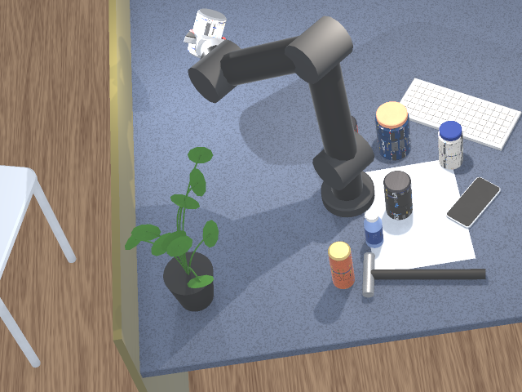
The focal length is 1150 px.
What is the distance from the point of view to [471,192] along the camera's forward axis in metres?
2.84

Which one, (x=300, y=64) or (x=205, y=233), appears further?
(x=205, y=233)

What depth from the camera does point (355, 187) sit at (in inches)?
110.65

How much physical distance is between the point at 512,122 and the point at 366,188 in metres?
0.42

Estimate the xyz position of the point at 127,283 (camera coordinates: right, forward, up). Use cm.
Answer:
(-31.3, 270.2, -20.6)

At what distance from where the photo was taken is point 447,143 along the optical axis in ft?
9.22

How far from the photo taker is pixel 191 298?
2685 millimetres

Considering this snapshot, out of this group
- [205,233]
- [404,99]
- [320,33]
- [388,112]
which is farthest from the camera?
[404,99]

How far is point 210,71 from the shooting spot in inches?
102.59

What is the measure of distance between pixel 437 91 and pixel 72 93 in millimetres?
1622

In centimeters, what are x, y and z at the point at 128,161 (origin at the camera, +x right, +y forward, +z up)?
(-34.2, 297.2, 8.9)

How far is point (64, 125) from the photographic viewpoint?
4.09 metres

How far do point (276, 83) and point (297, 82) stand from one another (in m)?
0.06

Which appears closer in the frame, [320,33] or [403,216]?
[320,33]

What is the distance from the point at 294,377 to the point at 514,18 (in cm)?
120.2

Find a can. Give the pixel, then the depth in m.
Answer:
[398, 194], 2.742 m

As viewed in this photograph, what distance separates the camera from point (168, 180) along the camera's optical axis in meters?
3.00

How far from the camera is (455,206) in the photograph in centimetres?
282.3
